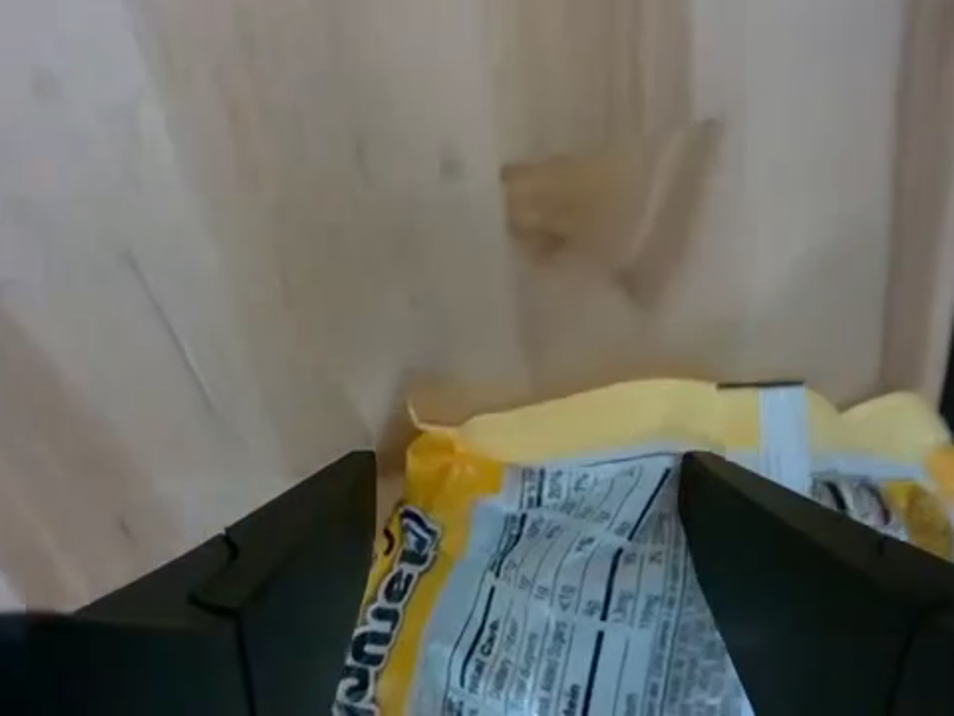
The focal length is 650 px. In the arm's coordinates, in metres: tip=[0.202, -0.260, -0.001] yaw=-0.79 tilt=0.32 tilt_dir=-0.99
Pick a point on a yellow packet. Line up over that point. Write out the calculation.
Yellow packet: pixel (633, 557)
Going straight down, the gripper lands at: (536, 476)
Gap right in the image ≈ 0.010 m
Gap up in the image ≈ -0.007 m
Image right, in the arm's axes = (cos(yaw), sin(yaw)) = (cos(-0.79), sin(-0.79)) = (0.704, -0.710)
Image up, in the arm's axes = (-sin(yaw), cos(yaw)) = (0.710, 0.704)
Move = gap right · image right + gap up · image up = 0.010 · (0.704, -0.710) + (-0.007) · (0.710, 0.704) = (0.002, -0.012) m
New position = tip + move = (0.202, -0.260) + (0.002, -0.012) = (0.204, -0.272) m
Length of the move = √(0.002² + (-0.012)²) = 0.012 m
Lined up before the move (within 0.02 m)? 0.012 < 0.02, so yes
